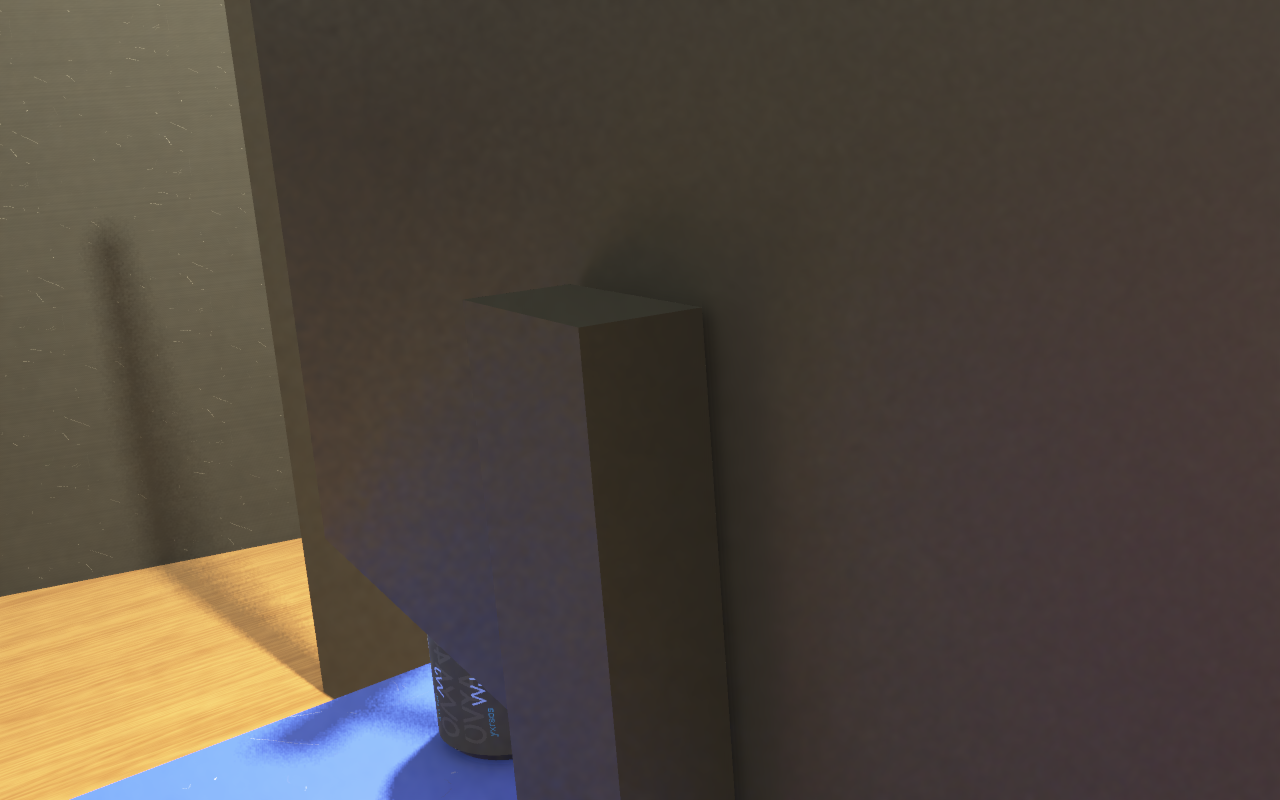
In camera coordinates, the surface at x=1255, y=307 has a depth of 13.2 cm.
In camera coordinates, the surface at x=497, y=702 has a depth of 62.8 cm.
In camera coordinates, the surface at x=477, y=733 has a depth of 63.4 cm.
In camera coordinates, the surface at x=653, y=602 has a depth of 23.2 cm.
